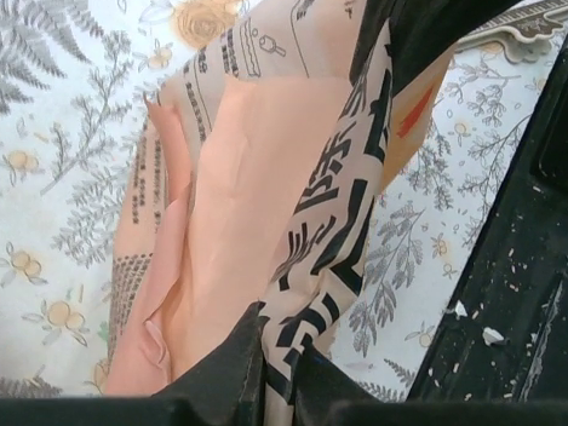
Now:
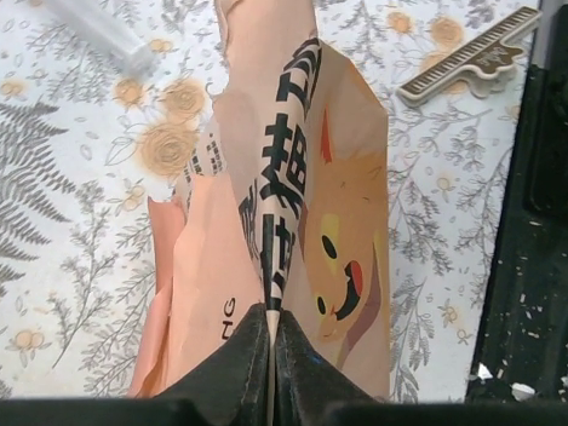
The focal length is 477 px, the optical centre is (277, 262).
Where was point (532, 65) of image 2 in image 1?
[566, 49]
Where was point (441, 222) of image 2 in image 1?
[451, 162]
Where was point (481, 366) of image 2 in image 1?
[459, 303]
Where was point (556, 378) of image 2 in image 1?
[526, 332]
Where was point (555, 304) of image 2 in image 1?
[539, 266]
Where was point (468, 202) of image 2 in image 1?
[479, 152]
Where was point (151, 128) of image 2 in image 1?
[192, 0]
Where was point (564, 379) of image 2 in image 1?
[534, 335]
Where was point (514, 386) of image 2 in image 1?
[485, 329]
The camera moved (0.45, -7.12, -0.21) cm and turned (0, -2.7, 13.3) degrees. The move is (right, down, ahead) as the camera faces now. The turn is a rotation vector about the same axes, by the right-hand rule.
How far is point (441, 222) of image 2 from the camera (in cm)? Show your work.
In image 1: (451, 162)
Lens distortion: small
With the camera's turn undone = (451, 162) rotated by (0, 2.7, -13.3) degrees = (448, 120)
Disparity in y = 120 - 222 = -102 px
Pixels from centre = 120 - 262 = -142 px
Depth = (focal length * move down - pixels from centre * move ahead) / disparity = (477 * (-7.12) - (-142) * (-0.21)) / (-102) = (-3396.24 - 29.82) / (-102) = -3426.06 / (-102) = 33.6 cm
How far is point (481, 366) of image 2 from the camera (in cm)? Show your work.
In image 1: (459, 303)
Lens distortion: small
With the camera's turn undone = (459, 303) rotated by (0, 2.7, -13.3) degrees = (490, 257)
Disparity in y = 257 - 366 = -109 px
Pixels from centre = 257 - 262 = -5 px
Depth = (focal length * move down - pixels from centre * move ahead) / disparity = (477 * (-7.12) - (-5) * (-0.21)) / (-109) = (-3396.24 - 1.05) / (-109) = -3397.29 / (-109) = 31.2 cm
